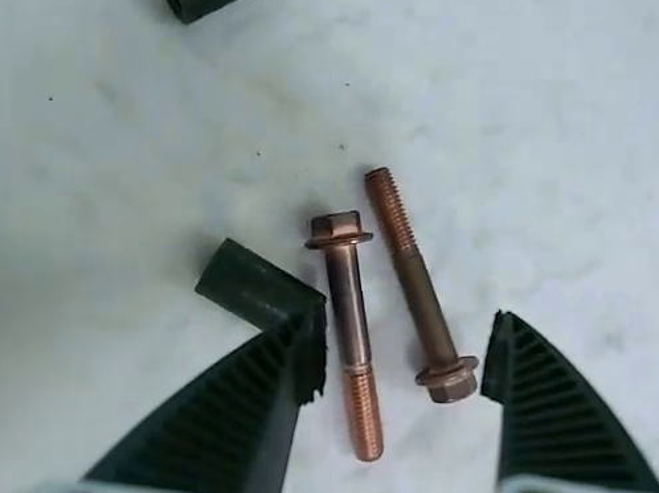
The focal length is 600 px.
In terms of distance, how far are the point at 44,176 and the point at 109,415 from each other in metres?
0.07

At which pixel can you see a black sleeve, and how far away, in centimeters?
[258, 283], 17.4 centimeters

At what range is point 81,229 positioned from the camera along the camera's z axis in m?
0.18

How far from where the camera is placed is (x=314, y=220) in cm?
18.4

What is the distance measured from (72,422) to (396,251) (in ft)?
0.35

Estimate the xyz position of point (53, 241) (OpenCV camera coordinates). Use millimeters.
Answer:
(-79, -2, 178)

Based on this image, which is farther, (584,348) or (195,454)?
(584,348)

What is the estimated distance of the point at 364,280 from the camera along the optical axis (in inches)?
7.64

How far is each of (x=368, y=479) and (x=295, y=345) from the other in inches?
3.53

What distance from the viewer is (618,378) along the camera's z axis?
216 millimetres

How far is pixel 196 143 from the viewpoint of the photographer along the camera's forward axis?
18.8cm

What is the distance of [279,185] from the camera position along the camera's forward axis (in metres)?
0.19

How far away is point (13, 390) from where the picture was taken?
0.562ft

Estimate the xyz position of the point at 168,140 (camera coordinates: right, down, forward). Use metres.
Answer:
(-0.049, -0.033, 0.187)

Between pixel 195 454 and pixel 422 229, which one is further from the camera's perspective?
pixel 422 229

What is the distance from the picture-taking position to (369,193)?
0.648 ft

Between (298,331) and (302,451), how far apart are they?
0.256 ft
